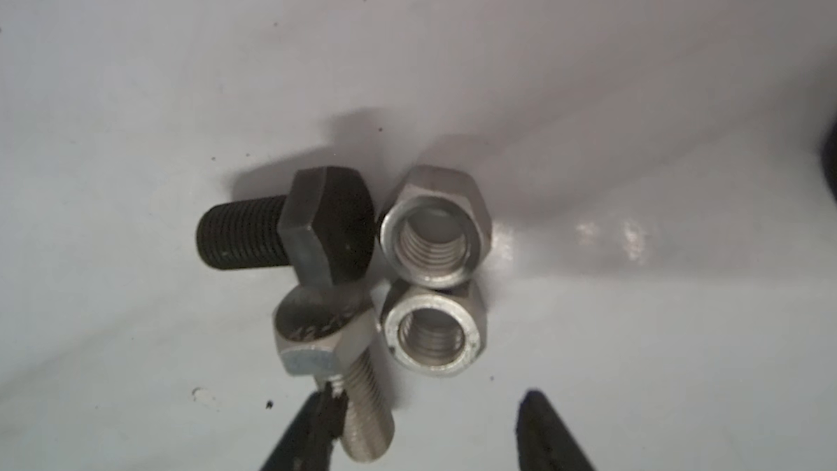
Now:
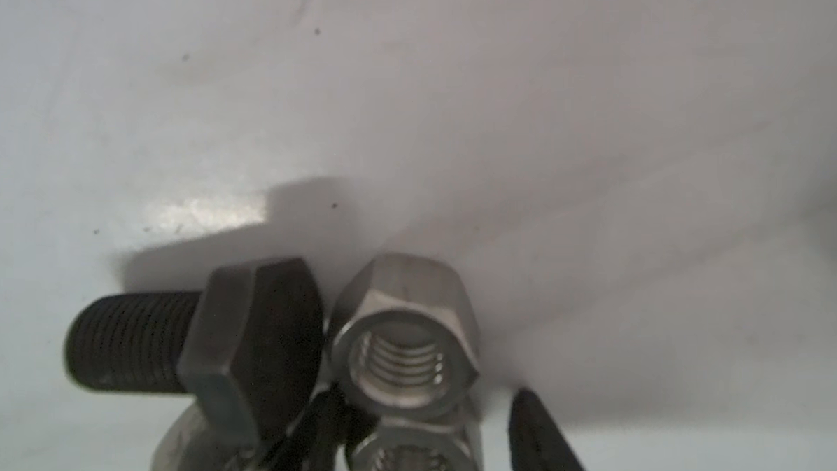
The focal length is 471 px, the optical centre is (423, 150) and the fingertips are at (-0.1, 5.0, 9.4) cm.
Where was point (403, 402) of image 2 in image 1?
[431, 279]
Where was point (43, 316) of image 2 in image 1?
[174, 227]
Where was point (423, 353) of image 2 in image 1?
[444, 247]
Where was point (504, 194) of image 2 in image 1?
[505, 114]
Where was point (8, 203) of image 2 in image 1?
[155, 139]
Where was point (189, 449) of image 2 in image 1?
[301, 306]
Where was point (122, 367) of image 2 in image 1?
[237, 246]
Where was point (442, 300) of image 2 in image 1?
[460, 191]
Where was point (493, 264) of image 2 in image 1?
[501, 171]
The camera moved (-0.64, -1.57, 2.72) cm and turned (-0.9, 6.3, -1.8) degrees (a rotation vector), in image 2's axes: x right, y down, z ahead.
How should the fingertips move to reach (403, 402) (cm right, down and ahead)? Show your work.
Match in image 1: (431, 279)
Lens distortion: small
With the camera's turn undone = (431, 279) rotated by (0.9, -6.3, 1.8) degrees = (375, 271)
Shift in y = 271 - 402 = -131 px
Pixels from centre = 271 - 150 = 121 px
Depth = (focal length * move down - pixels from centre * move ahead) / shift = (471 * (-1.57) - 121 * 2.72) / (-131) = (-739.47 - 329.12) / (-131) = -1068.59 / (-131) = 8.2 cm
Right of the camera ≈ -0.3 cm
Down from the camera ≈ 4.1 cm
Offset = (right, down, depth) - fingertips = (-0.3, 4.1, 8.2) - (-0.1, 5.0, 9.4) = (-0.2, -0.9, -1.2) cm
Would the fingertips close on that exact spot? maybe
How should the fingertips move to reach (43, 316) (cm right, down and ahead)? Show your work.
Match in image 1: (174, 227)
Lens distortion: small
With the camera's turn undone = (174, 227) rotated by (0.9, -6.3, 1.8) degrees = (102, 215)
Shift in y = 215 - 316 = -101 px
Pixels from centre = 215 - 150 = 65 px
Depth = (focal length * move down - pixels from centre * move ahead) / shift = (471 * (-1.57) - 65 * 2.72) / (-101) = (-739.47 - 176.8) / (-101) = -916.27 / (-101) = 9.1 cm
Right of the camera ≈ -7.3 cm
Down from the camera ≈ 3.0 cm
Offset = (right, down, depth) - fingertips = (-7.3, 3.0, 9.1) - (-0.1, 5.0, 9.4) = (-7.2, -2.0, -0.3) cm
Would the fingertips close on that exact spot? no
